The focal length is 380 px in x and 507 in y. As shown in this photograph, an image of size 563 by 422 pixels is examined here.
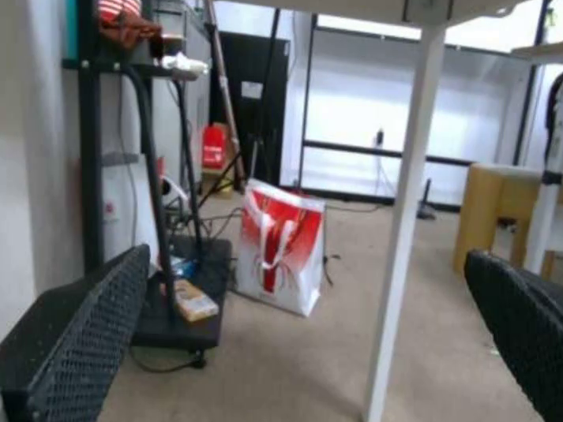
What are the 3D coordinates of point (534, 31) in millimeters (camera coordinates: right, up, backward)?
(1659, 886, -2601)

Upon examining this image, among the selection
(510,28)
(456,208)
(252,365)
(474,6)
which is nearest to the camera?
(474,6)

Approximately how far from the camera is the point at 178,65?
3.583ft

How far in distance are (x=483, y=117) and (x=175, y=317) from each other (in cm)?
281.5

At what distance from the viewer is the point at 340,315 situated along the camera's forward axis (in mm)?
1388

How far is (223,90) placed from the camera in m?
2.776

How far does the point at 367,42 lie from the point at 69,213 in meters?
2.426

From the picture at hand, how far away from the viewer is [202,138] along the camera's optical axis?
8.669 ft

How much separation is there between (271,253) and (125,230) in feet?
1.554

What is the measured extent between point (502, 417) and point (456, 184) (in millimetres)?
2307

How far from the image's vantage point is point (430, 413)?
97.2cm

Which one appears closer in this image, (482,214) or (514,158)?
(482,214)

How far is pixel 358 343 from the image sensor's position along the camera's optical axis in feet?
4.035

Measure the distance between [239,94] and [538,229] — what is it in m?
2.059

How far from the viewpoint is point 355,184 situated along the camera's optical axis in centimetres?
308.2

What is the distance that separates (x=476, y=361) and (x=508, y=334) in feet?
4.279

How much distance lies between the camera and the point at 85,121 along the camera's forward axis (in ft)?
3.075

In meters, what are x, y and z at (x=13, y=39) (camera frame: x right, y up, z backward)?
(-0.547, 0.263, -0.779)

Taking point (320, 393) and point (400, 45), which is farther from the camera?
point (400, 45)

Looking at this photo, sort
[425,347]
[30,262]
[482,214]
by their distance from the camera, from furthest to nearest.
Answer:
[482,214]
[425,347]
[30,262]

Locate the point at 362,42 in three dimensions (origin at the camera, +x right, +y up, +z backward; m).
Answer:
(0.591, 0.932, -2.907)

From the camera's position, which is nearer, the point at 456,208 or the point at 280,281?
the point at 280,281

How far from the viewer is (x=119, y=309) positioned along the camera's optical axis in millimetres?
88
